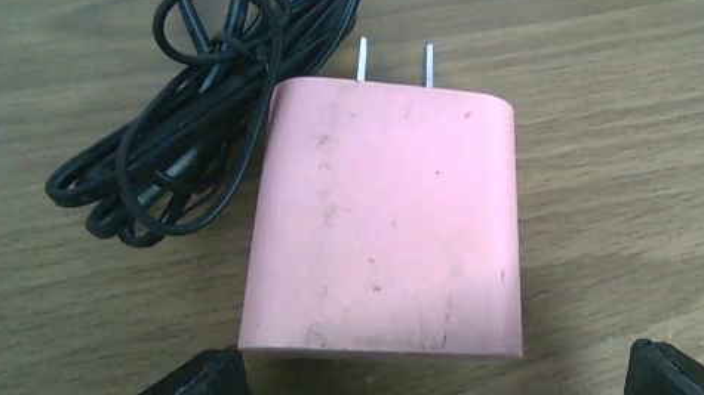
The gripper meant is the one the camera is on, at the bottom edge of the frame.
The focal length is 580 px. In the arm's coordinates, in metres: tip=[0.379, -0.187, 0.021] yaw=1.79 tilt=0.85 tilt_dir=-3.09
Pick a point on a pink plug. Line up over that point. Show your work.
Pink plug: at (381, 215)
Where the gripper would land: (436, 384)
Gap right in the image ≈ -0.011 m
Gap up in the image ≈ 0.023 m
Image right, in the arm's axes = (cos(yaw), sin(yaw)) = (cos(1.79), sin(1.79)) = (-0.217, 0.976)
Image up, in the arm's axes = (-sin(yaw), cos(yaw)) = (-0.976, -0.217)
Move = gap right · image right + gap up · image up = -0.011 · (-0.217, 0.976) + 0.023 · (-0.976, -0.217) = (-0.020, -0.016) m
Goal = tip + move = (0.379, -0.187) + (-0.020, -0.016) = (0.359, -0.203) m
Distance to move = √((-0.020)² + (-0.016)²) = 0.026 m
Lined up before the move (within 0.02 m)? 0.026 ≥ 0.02, so no
